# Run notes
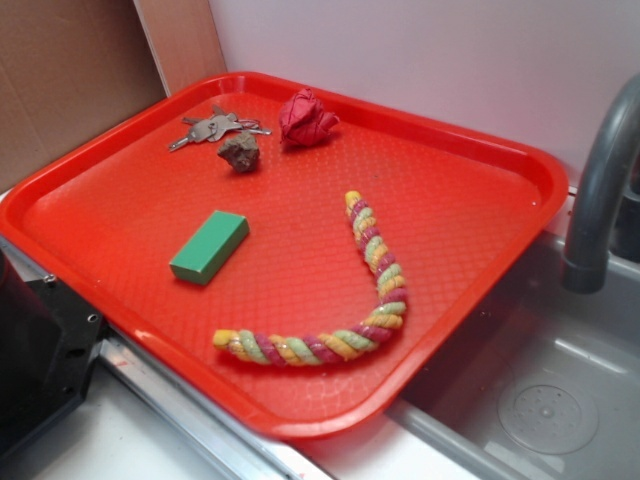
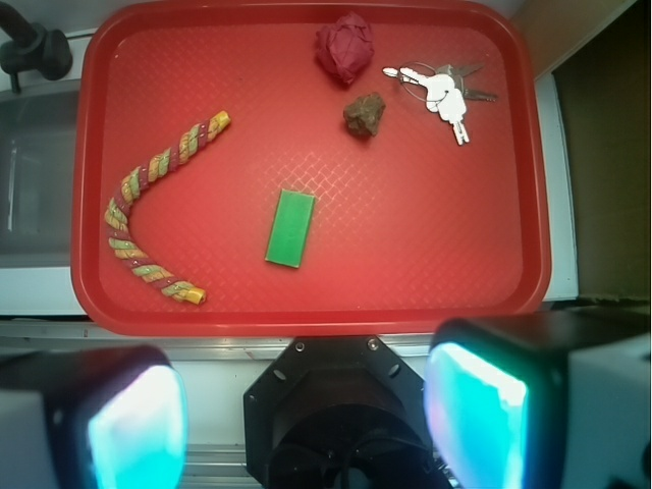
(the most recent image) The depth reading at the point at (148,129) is 29.1 cm.
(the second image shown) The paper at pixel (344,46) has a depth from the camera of 26.9 cm.
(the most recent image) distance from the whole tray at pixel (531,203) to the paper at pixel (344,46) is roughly 21.1 cm
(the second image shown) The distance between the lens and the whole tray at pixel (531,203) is 28.7 cm.
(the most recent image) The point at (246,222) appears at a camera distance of 28.8 cm.
